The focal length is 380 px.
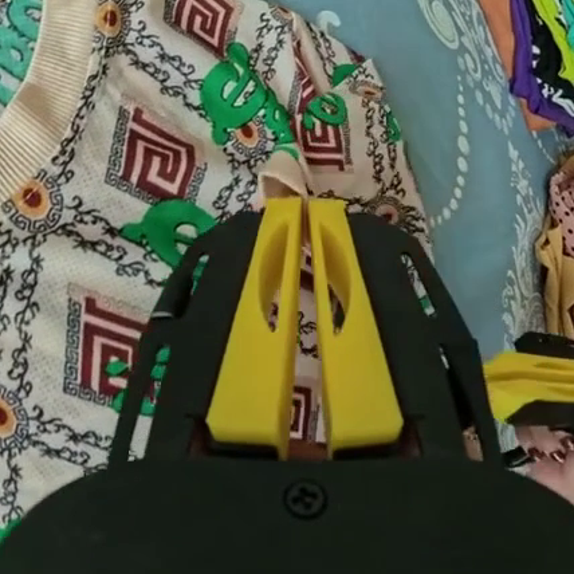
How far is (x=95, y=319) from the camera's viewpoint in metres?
0.143

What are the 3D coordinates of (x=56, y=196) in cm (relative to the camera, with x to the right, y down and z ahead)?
(-9.1, -3.2, 13.0)

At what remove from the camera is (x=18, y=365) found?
12.5 cm

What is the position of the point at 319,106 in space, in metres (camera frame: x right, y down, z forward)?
(0.019, -0.107, 0.206)

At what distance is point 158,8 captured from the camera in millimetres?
141

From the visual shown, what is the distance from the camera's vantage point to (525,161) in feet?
1.380

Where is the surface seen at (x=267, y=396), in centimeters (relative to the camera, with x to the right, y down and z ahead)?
(-0.4, 2.1, 7.3)

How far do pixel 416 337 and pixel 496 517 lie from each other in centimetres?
4.1

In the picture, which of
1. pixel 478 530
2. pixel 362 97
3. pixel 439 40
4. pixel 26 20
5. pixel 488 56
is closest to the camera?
pixel 478 530

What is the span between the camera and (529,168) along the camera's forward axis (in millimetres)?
427

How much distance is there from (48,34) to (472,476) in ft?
0.645

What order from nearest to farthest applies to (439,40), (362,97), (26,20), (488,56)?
(26,20), (362,97), (439,40), (488,56)

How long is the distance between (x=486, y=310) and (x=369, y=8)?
11.37 inches

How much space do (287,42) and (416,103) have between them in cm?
13.9

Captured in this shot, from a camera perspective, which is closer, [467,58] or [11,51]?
[11,51]

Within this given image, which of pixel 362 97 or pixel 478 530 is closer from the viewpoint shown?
pixel 478 530

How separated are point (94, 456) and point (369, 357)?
5.17 inches

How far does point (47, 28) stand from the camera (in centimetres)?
11.4

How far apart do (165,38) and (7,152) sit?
8.9 centimetres

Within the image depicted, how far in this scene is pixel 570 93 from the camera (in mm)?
398

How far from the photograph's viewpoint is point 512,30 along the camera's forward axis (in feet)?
1.230

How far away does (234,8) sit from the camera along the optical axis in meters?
0.167

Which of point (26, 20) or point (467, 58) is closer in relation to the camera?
point (26, 20)
